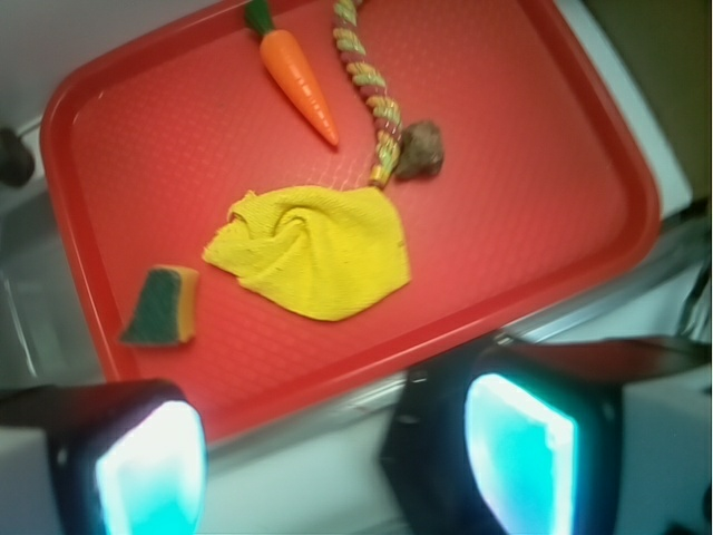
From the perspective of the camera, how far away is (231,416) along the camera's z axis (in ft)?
0.80

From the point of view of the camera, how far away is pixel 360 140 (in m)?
0.27

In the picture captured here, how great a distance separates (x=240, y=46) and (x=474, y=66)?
18.1 centimetres

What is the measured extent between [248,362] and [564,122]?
0.29 metres

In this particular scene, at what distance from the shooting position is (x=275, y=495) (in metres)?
0.25

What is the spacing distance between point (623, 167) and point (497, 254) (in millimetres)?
117

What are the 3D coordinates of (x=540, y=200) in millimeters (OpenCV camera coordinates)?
(144, -52, 257)

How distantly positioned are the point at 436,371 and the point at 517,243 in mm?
107

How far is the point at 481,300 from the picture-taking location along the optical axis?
0.25 meters

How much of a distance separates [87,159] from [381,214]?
233 mm

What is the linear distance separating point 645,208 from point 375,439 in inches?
9.84

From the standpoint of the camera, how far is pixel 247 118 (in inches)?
10.71

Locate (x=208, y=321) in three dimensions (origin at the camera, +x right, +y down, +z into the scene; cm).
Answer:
(-9.2, 3.4, 25.9)

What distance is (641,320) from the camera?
0.806ft

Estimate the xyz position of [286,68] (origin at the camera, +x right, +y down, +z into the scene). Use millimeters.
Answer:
(-37, -145, 256)

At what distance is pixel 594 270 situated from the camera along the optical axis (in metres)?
0.24

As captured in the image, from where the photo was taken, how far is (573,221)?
254 millimetres

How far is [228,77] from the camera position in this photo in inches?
10.89
